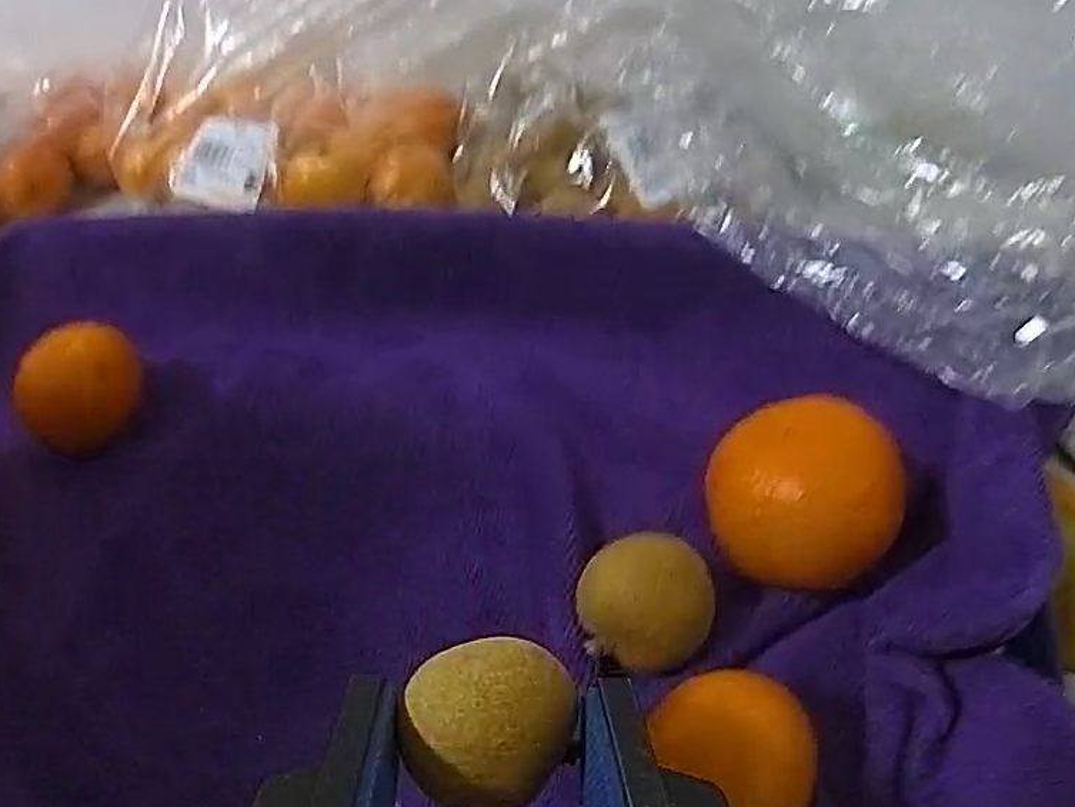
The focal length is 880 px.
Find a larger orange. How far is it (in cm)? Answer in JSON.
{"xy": [804, 489], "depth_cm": 16.6}
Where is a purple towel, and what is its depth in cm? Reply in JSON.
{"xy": [243, 536], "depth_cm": 21.5}
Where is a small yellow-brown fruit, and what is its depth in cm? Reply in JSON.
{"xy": [488, 742], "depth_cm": 11.4}
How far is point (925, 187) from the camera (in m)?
0.21
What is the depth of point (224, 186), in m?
0.33
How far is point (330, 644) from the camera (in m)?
0.19
